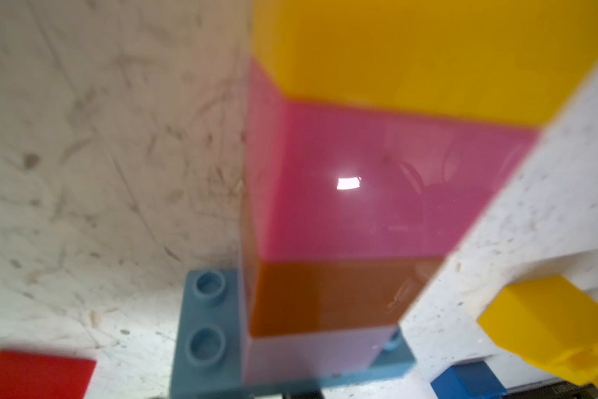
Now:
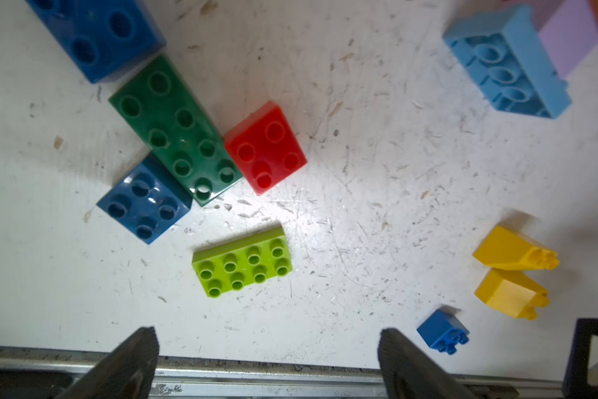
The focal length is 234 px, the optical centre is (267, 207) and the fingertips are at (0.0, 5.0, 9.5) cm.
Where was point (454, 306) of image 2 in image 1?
[478, 356]
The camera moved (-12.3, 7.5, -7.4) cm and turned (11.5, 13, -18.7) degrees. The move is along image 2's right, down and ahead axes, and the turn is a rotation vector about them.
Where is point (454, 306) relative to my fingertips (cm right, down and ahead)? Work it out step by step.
Match in image 1: (478, 356)
Lens distortion: small
Without the rotation = (478, 356) rotated by (-11.5, -13, 18.7) degrees = (361, 459)
Disparity in y = 459 - 306 = 153 px
Pixels from centre = 459 - 207 = 252 px
Depth = (focal length × move down - pixels from centre × move ahead) / disparity = (234 × 7.5 - 252 × (-7.4)) / 153 = (1755 - (-1864.8)) / 153 = 3619.8 / 153 = 23.7 cm
Right of the camera ≈ 19.0 cm
Down from the camera ≈ 9.3 cm
From the fingertips = (right, down, depth) - fingertips = (19.0, 9.3, 23.7) - (0.0, 5.0, 9.5) = (19.0, 4.3, 14.2) cm
Between the fingers? no
